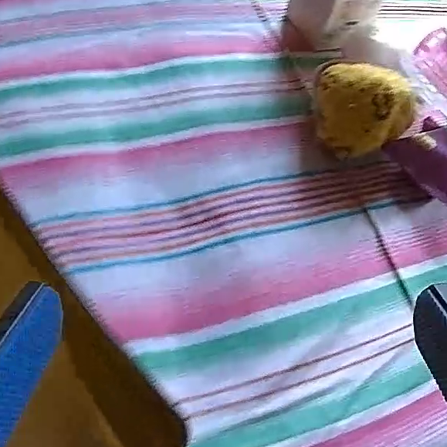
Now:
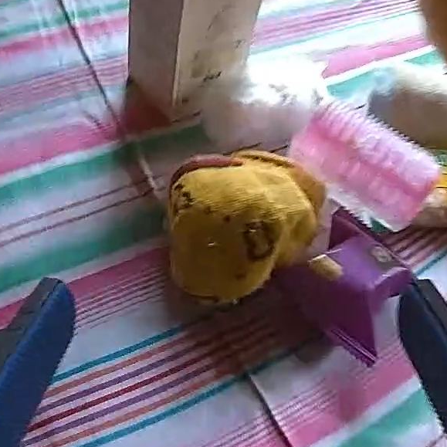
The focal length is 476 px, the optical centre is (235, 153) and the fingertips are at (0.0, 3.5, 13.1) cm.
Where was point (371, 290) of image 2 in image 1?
out of view
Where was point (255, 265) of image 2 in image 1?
[378, 123]
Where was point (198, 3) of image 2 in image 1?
out of view
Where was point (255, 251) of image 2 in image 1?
[379, 112]
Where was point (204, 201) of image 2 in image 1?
[346, 79]
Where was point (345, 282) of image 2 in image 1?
[436, 152]
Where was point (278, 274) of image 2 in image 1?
[390, 143]
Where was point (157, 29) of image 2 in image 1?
out of view
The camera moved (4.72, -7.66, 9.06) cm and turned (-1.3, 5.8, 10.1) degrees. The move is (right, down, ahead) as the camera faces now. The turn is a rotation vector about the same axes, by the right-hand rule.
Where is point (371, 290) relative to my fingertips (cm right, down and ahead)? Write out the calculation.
Same point in image 1: out of view, so can't triangulate
Depth by eye ≈ 18.2 cm
Right of the camera ≈ 5.5 cm
Down from the camera ≈ 5.5 cm
From the fingertips = (right, down, depth) - fingertips = (5.5, 5.5, 18.2) - (0.0, 3.5, 13.1) = (5.5, 2.0, 5.1) cm
Would the fingertips close on that exact spot? no
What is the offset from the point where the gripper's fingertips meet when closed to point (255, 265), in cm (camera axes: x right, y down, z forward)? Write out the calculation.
Same point in image 1: (378, 123)
Lens distortion: small
Without the rotation = (378, 123) rotated by (1.3, -5.8, -10.1) degrees = (319, 93)
Disparity in y = 93 - 265 = -172 px
Pixels from centre = 93 - 153 = -60 px
Depth = (focal length * move down - pixels from centre * move ahead) / disparity = (476 * (-7.66) - (-60) * 9.06) / (-172) = (-3646.16 - (-543.6)) / (-172) = -3102.56 / (-172) = 18.0 cm
Right of the camera = (x - centre x) * depth / focal length = (255 - 235) * 18.0 / 476 = 0.8 cm
Down from the camera = (y - centre y) * depth / focal length = (265 - 153) * 18.0 / 476 = 4.2 cm
From the fingertips = (right, down, depth) - fingertips = (0.8, 4.2, 18.0) - (0.0, 3.5, 13.1) = (0.8, 0.7, 4.9) cm
Would the fingertips close on that exact spot? no
